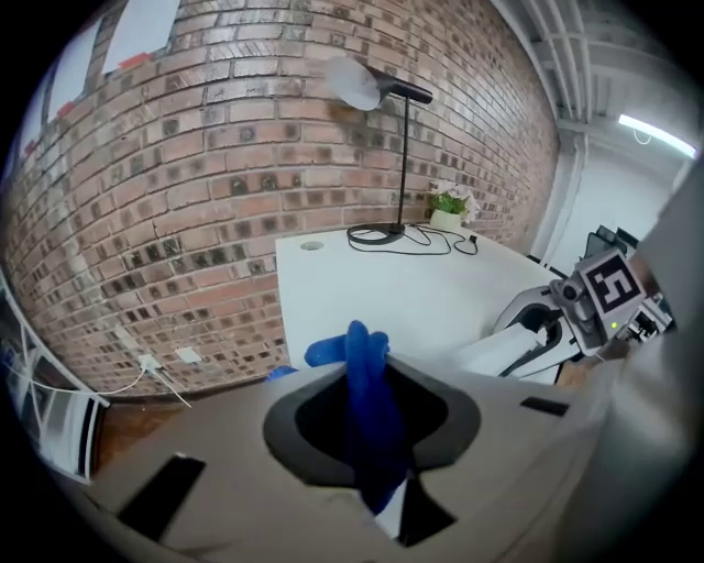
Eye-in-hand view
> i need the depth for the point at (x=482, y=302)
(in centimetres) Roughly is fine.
27 cm
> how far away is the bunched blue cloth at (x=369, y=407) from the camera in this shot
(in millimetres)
62 mm
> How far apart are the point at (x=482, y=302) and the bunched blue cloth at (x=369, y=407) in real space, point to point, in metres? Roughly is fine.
0.30 m
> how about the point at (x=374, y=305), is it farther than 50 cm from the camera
no
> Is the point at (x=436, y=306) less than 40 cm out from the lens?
yes
